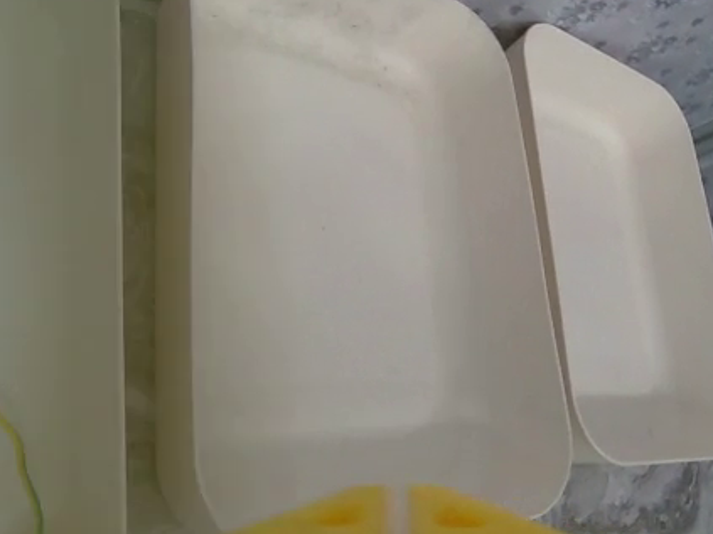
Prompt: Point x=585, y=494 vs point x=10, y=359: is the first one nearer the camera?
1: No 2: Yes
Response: 1

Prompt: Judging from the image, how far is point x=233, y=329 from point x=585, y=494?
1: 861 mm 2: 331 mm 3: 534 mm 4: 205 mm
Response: 2

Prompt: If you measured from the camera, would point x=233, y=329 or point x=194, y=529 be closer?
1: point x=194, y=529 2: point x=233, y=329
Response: 1

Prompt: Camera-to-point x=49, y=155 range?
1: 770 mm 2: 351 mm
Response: 2

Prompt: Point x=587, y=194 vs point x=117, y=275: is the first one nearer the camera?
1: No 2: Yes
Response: 1

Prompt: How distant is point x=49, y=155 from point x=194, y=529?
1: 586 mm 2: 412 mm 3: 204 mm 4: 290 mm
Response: 3

